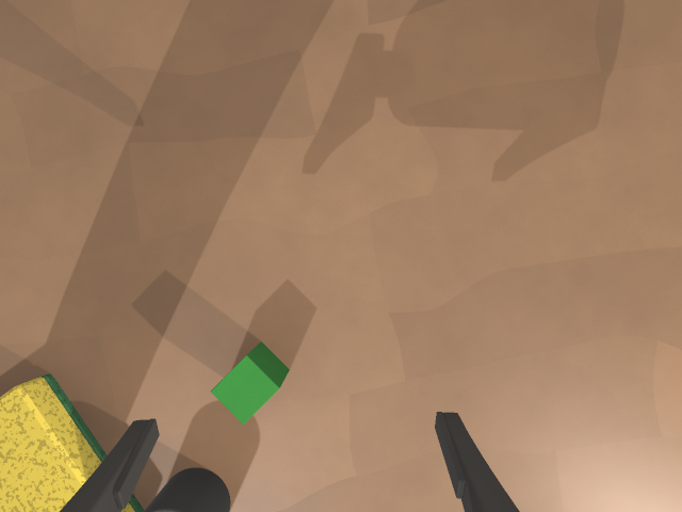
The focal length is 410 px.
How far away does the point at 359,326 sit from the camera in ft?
0.83

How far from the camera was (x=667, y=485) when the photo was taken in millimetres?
250

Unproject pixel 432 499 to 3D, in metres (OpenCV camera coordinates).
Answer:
(0.057, 0.151, 0.252)

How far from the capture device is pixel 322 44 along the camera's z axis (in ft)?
0.84

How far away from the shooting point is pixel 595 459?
251 millimetres

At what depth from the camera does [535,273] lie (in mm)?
253

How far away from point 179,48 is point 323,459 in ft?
0.90

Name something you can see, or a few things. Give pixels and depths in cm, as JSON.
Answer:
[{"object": "block", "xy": [252, 382], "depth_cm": 21.8}, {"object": "sponge", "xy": [45, 449], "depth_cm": 23.0}]

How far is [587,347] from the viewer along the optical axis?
0.826 feet

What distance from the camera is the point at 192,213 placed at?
0.844 feet

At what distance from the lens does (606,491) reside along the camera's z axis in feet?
0.82

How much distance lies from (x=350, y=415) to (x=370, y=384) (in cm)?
2.3

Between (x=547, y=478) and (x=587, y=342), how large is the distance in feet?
0.29

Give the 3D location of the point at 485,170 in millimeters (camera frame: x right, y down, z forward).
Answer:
(90, -54, 254)
